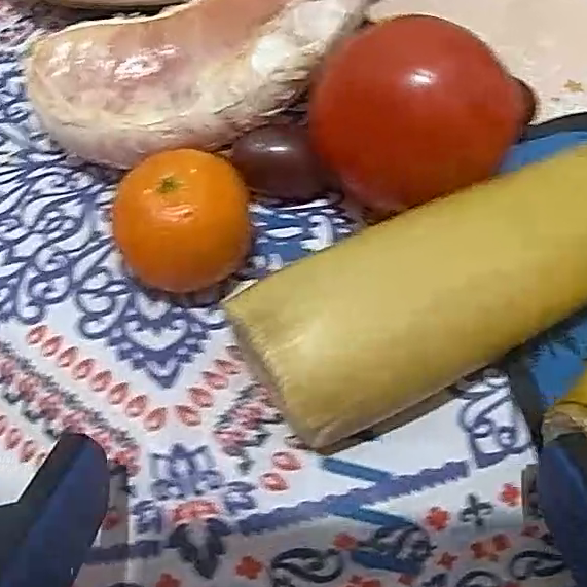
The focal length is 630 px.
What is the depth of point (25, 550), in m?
0.074
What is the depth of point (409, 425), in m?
0.131
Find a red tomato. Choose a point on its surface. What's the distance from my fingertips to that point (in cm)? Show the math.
Where the fingertips would meet: at (325, 436), depth ≈ 13.1 cm
Red tomato: at (417, 112), depth ≈ 13.1 cm
Forward = object depth - fingertip depth = 13.1 - 13.1 = 0.0 cm
Right of the fingertips ≈ 2.0 cm
Down from the fingertips ≈ -6.9 cm
Distance = √(forward² + right² + down²) = √(0.0² + 2.0² + (-6.9)²) = 7.2 cm
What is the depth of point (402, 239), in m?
0.123
